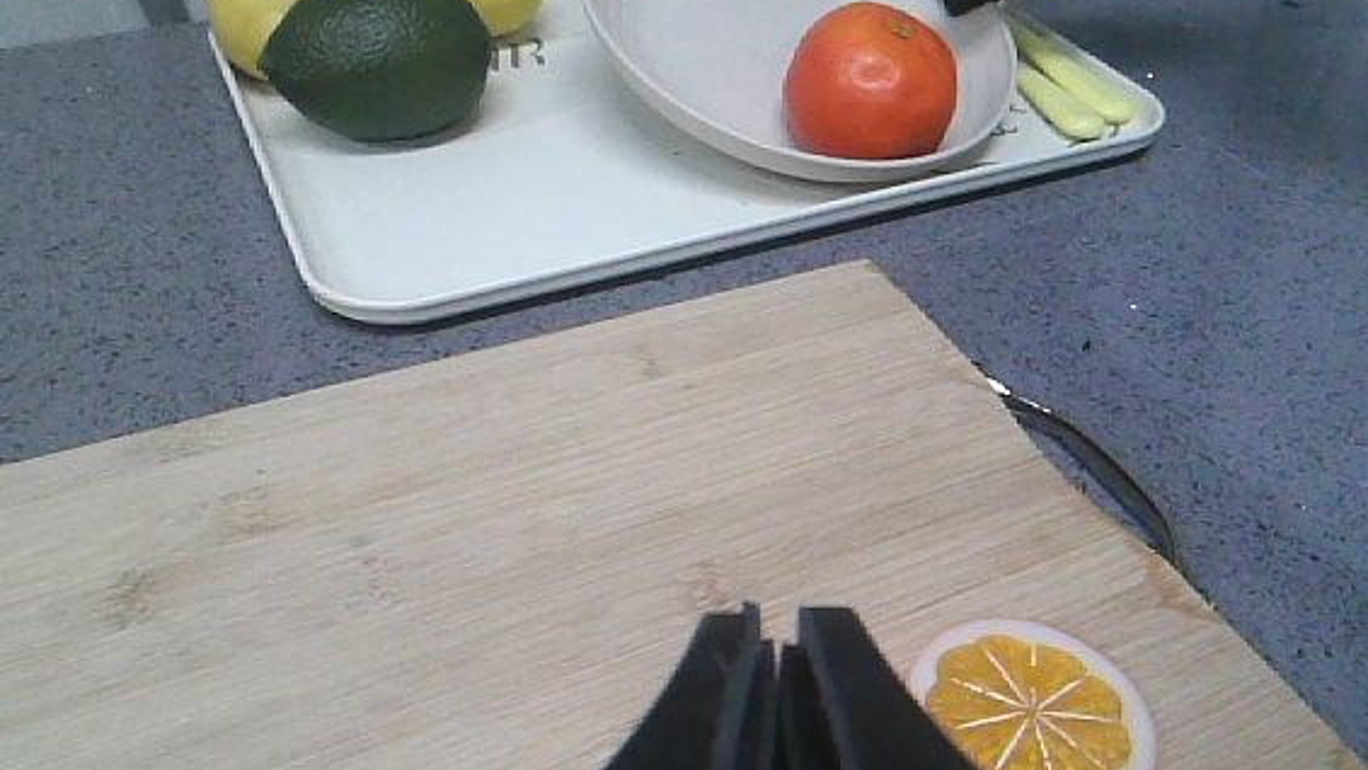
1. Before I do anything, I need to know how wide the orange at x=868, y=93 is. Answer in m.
0.071
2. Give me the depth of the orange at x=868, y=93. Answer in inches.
18.2
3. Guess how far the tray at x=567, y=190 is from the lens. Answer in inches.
18.8
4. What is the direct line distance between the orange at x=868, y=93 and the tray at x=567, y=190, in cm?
12.6
